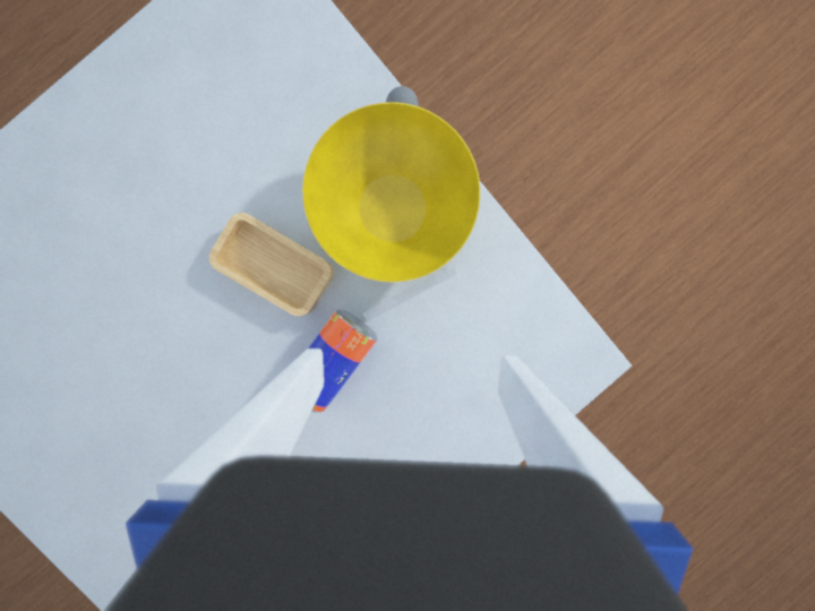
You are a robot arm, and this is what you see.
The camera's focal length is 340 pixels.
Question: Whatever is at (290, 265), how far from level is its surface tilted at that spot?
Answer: 0 degrees.

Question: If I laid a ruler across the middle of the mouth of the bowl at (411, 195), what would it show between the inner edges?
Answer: 20 cm.

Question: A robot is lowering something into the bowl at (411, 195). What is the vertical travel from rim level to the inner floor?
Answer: 7 cm.

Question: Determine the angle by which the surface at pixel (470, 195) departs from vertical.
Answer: 28 degrees.

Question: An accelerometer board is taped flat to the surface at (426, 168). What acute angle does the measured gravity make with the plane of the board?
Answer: 44 degrees.

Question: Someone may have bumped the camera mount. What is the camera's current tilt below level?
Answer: 87 degrees.

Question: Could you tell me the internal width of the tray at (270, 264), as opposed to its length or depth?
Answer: 6 cm.

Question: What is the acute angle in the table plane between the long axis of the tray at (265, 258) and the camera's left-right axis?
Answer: 31 degrees.

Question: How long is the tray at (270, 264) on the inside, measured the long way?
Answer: 13 cm.

